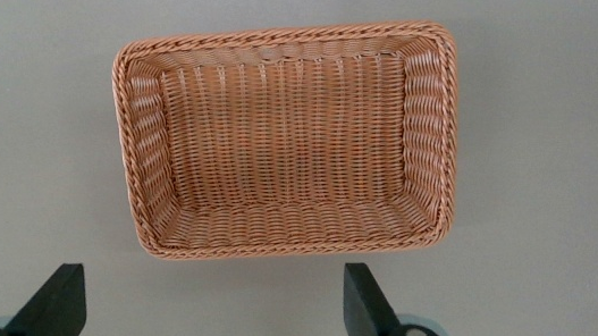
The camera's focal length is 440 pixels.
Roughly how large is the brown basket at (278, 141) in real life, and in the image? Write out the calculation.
Real span ≈ 33.2 cm
Edges: (123, 149), (454, 133)
Span in pixels = √((454 − 123)² + (149 − 133)²) = 331 px
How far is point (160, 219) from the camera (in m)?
0.491
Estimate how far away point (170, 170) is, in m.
0.509
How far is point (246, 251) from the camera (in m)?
0.469
